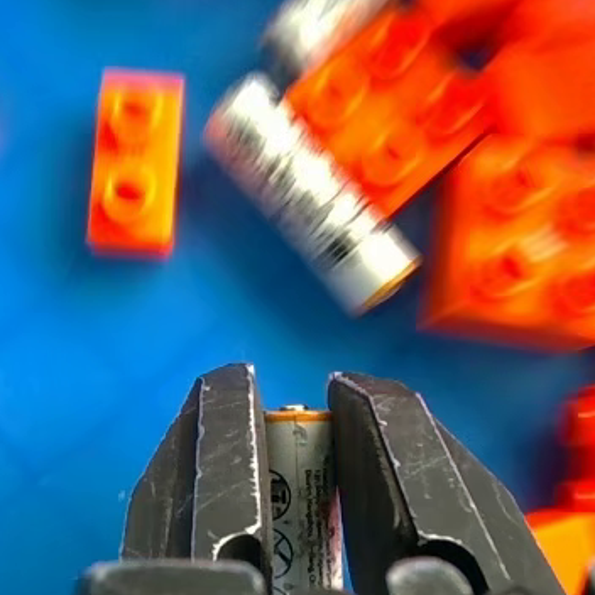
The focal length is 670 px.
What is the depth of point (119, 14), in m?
0.162
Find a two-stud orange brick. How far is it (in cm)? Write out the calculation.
Position in the image: (139, 124)
Edge pixels: (93, 160), (178, 166)
Apparent span = sqrt((178 - 93)^2 + (166 - 160)^2) = 85 px
Actual span ≈ 1.8 cm
Depth = focal length * actual span / apparent span = 670 * 1.8 / 85 = 14.2 cm
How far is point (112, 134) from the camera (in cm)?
14.4
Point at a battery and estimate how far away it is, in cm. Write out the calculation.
Position in the image: (357, 251)
Edge pixels: (223, 97), (392, 293)
Apparent span = sqrt((392 - 223)^2 + (293 - 97)^2) = 259 px
Actual span ≈ 5.6 cm
Depth = focal length * actual span / apparent span = 670 * 5.6 / 259 = 14.5 cm
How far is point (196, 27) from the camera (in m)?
0.162
